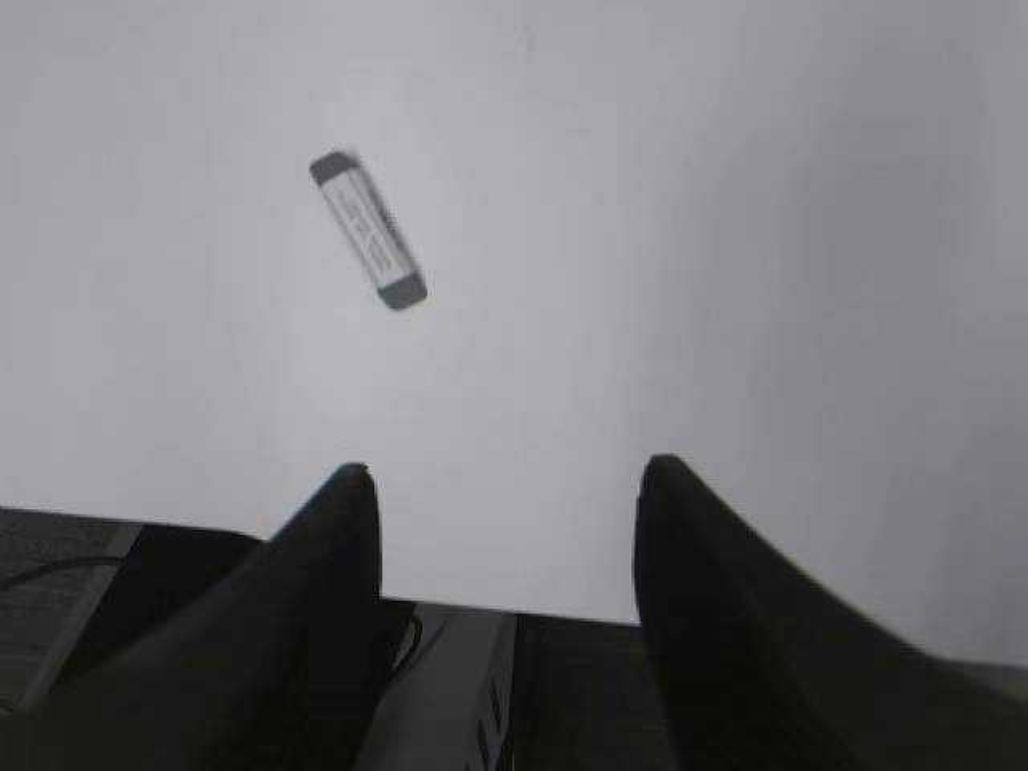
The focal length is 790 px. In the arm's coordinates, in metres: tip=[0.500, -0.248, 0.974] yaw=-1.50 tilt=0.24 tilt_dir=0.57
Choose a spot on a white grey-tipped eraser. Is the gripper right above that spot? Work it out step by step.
White grey-tipped eraser: pixel (367, 230)
Spot straight below the gripper: (557, 318)
Offset right in the picture ≈ -0.072 m
Offset up in the picture ≈ 0.033 m
Picture right, in the arm's axes = (cos(yaw), sin(yaw)) = (cos(-1.50), sin(-1.50)) = (0.071, -0.997)
Picture up, in the arm's axes = (-sin(yaw), cos(yaw)) = (0.997, 0.071)
Move = offset right · picture right + offset up · picture up = -0.072 · (0.071, -0.997) + 0.033 · (0.997, 0.071) = (0.028, 0.074) m
Goal = tip + move = (0.500, -0.248) + (0.028, 0.074) = (0.528, -0.174) m
Length of the move = √(0.028² + 0.074²) = 0.079 m
Lined up (within 0.02 m)? 0.079 ≥ 0.02, so no
